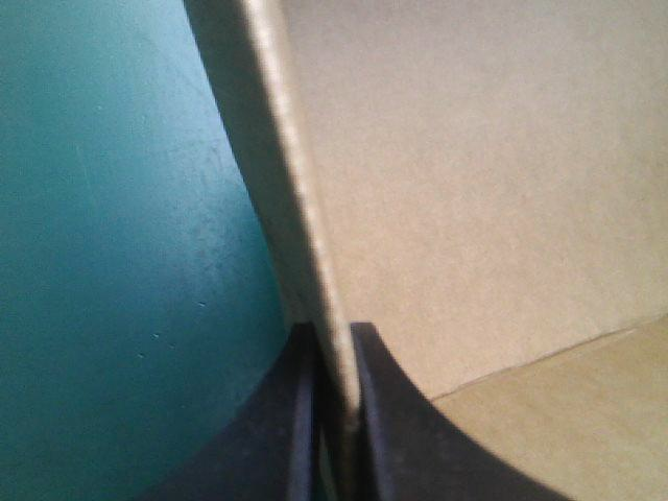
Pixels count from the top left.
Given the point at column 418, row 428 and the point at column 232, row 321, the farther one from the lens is the point at column 232, row 321.
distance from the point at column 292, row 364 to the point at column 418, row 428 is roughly 28 millimetres
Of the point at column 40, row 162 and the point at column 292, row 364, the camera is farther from the point at column 40, row 162.
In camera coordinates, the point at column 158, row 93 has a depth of 313 millimetres.
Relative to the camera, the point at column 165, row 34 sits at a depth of 318 millimetres.
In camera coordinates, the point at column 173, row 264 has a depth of 303 millimetres.
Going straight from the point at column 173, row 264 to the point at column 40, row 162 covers 94 millimetres.
